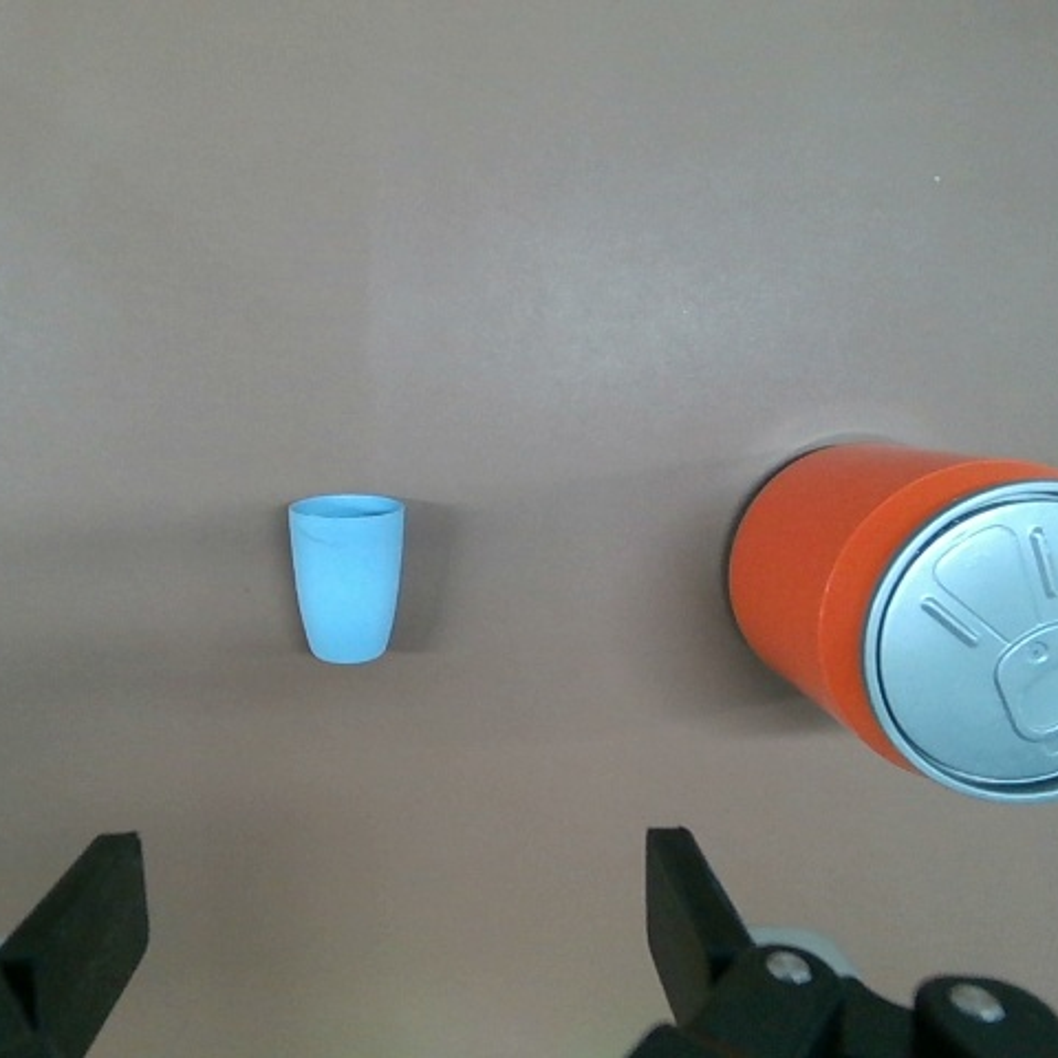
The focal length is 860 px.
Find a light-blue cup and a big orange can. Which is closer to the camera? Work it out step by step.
Light-blue cup: at (349, 576), depth ≈ 55.9 cm
Big orange can: at (922, 631), depth ≈ 41.7 cm
Comparison: 41.7 < 55.9
Closer to the camera: big orange can
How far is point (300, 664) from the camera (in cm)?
63.9
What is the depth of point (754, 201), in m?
0.573
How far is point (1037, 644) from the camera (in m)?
0.414
